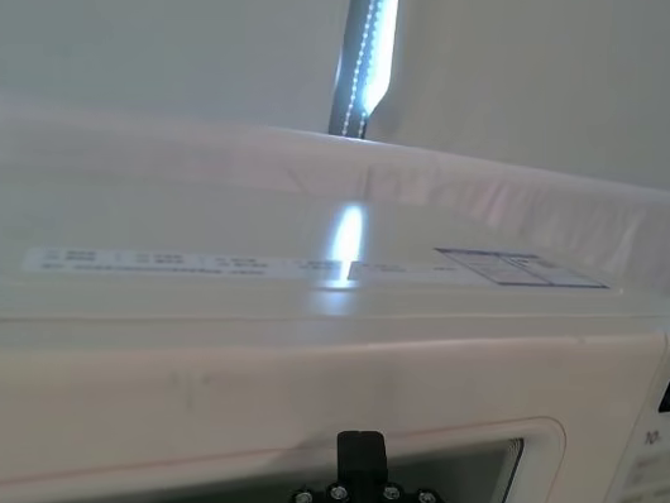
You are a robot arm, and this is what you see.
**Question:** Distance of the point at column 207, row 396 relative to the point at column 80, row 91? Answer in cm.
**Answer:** 57 cm

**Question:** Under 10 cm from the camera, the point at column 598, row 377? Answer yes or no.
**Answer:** No

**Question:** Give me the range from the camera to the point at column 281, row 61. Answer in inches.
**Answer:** 28 in

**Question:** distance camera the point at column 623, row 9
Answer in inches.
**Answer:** 35 in

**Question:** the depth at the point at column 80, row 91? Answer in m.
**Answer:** 0.61 m

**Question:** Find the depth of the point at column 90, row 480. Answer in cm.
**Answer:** 16 cm

